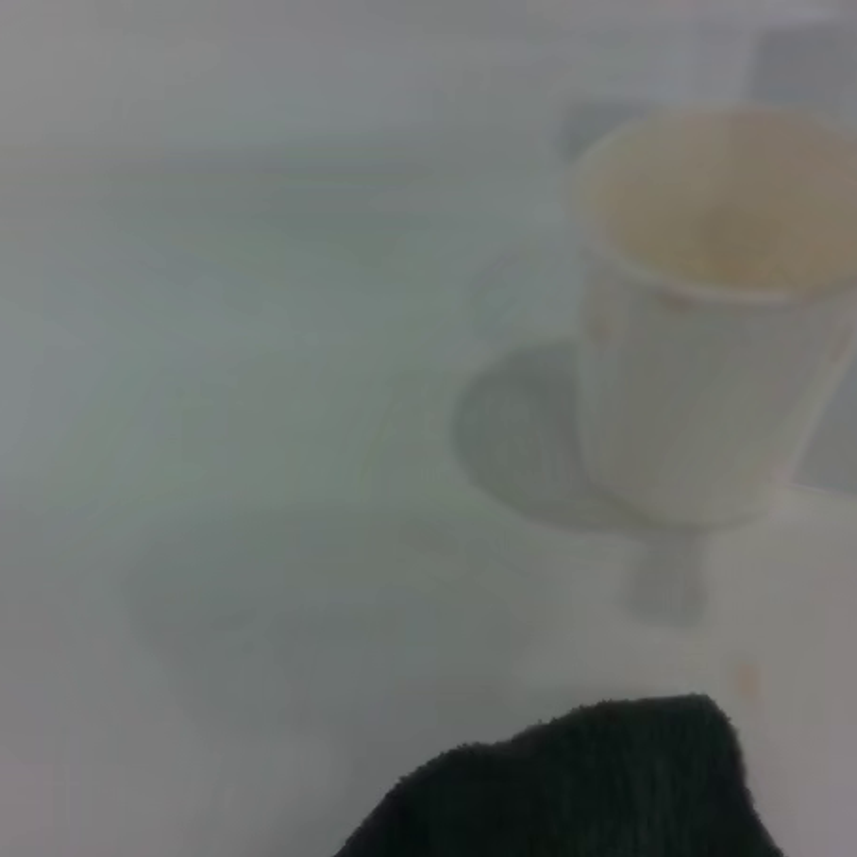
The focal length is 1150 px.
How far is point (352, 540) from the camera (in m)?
0.30
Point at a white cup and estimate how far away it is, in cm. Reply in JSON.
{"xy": [710, 312], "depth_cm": 22.8}
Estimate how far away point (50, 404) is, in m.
0.34
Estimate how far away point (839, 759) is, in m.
0.24
